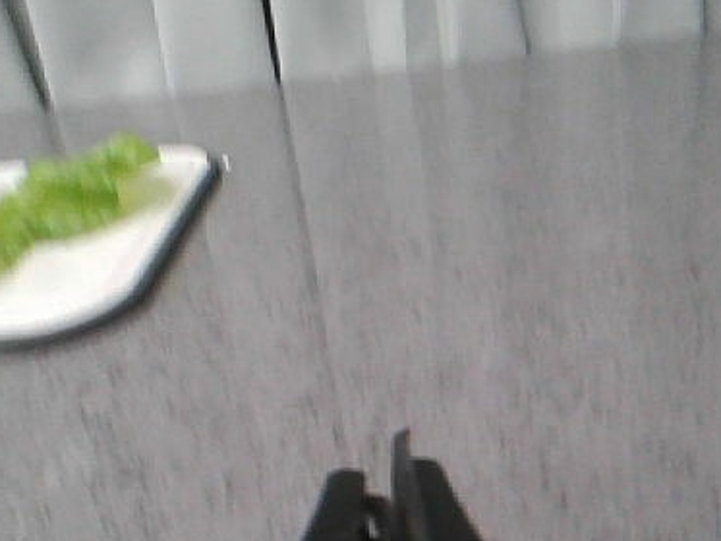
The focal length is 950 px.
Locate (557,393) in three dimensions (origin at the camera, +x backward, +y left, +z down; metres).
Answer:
(-0.316, -0.066, 0.041)

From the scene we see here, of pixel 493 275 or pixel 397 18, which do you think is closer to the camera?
pixel 493 275

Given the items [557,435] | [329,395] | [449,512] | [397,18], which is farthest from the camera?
[397,18]

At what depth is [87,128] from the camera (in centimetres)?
70.9

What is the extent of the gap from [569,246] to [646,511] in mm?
178

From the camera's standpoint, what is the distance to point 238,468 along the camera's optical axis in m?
0.301

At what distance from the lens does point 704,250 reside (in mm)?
399

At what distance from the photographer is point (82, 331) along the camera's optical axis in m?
0.396

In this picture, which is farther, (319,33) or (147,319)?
(319,33)

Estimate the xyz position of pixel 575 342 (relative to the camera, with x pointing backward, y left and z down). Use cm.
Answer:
(-34.3, -7.8, 2.6)

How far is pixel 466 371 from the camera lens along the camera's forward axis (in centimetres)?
33.5

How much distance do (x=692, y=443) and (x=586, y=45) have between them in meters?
0.519

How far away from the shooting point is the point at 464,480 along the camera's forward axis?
0.280 metres

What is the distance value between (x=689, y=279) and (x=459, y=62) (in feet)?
1.359

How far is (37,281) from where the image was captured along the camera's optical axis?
44.0cm

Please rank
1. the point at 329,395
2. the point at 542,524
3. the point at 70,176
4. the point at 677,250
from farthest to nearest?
the point at 70,176 > the point at 677,250 > the point at 329,395 > the point at 542,524

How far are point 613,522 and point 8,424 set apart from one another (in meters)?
0.212

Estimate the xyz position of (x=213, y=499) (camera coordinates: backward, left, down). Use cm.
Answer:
(-28.8, 4.4, 6.9)

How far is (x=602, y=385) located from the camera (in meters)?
0.316

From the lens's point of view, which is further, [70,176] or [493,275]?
[70,176]

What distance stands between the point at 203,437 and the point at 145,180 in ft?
0.887

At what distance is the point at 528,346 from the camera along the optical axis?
1.134 ft

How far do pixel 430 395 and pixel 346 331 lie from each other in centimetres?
6.0
